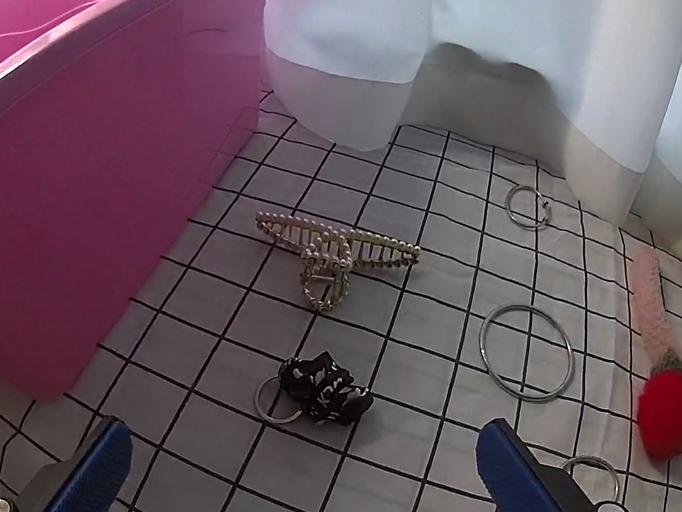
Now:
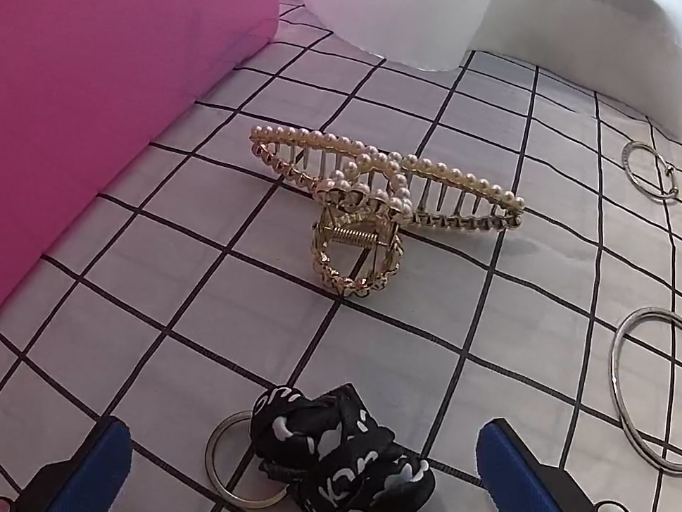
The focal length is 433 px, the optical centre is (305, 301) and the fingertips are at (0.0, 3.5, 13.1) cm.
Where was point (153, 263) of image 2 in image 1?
[205, 299]
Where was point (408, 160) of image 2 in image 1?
[350, 233]
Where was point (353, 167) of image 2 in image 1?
[319, 240]
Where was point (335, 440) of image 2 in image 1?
[322, 375]
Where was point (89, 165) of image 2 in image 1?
[156, 239]
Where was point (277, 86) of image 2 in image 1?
[264, 173]
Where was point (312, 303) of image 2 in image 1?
[301, 316]
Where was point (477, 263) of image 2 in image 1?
[394, 286]
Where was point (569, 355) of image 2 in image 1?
[452, 334]
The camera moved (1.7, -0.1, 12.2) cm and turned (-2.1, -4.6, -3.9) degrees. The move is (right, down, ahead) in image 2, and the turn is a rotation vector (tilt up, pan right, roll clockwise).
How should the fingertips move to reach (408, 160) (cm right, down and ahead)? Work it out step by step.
In image 1: (350, 233)
Lens distortion: too large to triangulate
Depth by eye ≈ 14.5 cm
Right of the camera ≈ 3.7 cm
Down from the camera ≈ -5.0 cm
Offset = (right, down, depth) − fingertips = (3.7, -5.0, 14.5) − (0.0, 3.5, 13.1) = (3.7, -8.5, 1.4) cm
Between the fingers? no
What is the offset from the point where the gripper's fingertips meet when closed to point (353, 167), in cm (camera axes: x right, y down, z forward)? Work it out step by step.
In image 1: (319, 240)
Lens distortion: small
With the camera's turn undone = (319, 240) rotated by (2.1, 4.6, 3.9) degrees = (359, 226)
Shift in y = 226 − 167 = 59 px
Pixels from centre = 226 − 301 = -75 px
Depth = (focal length × move down − pixels from centre × move ahead) ÷ shift = (433 × (-0.1) − (-75) × 12.2) ÷ 59 = (-43.3 − (-915)) ÷ 59 = 871.7 ÷ 59 = 14.8 cm
Right of the camera = (x − centre x) × depth ÷ focal length = (353 − 305) × 14.8 ÷ 433 = 1.6 cm
Down from the camera = (y − centre y) × depth ÷ focal length = (167 − 301) × 14.8 ÷ 433 = -4.6 cm
Offset = (right, down, depth) − fingertips = (1.6, -4.6, 14.8) − (0.0, 3.5, 13.1) = (1.6, -8.1, 1.7) cm
Between the fingers? no
